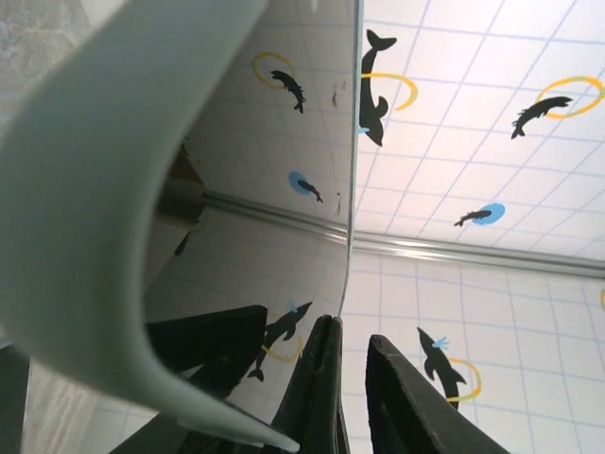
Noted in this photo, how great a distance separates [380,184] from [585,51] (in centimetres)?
31.8

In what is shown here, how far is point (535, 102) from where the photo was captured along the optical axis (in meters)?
0.473

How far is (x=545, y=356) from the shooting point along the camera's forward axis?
2.286ft

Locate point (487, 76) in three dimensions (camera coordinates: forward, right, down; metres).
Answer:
(0.448, 0.227, -0.186)

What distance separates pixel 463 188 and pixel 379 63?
0.943ft

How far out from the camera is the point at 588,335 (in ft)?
2.374

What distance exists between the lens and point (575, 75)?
1.433 feet

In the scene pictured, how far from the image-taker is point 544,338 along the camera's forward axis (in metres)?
0.715

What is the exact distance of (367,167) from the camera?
608mm

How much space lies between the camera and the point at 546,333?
72.0 centimetres

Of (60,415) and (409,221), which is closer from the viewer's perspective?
(60,415)

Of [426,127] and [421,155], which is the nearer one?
[426,127]

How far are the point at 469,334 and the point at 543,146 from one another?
0.369 meters

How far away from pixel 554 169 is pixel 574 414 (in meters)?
0.436

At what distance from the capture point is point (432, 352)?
2.249 ft

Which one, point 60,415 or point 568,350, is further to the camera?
point 568,350

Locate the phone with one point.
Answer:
(274, 170)

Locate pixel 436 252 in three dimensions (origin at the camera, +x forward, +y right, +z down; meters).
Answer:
(0.765, 0.279, 0.048)
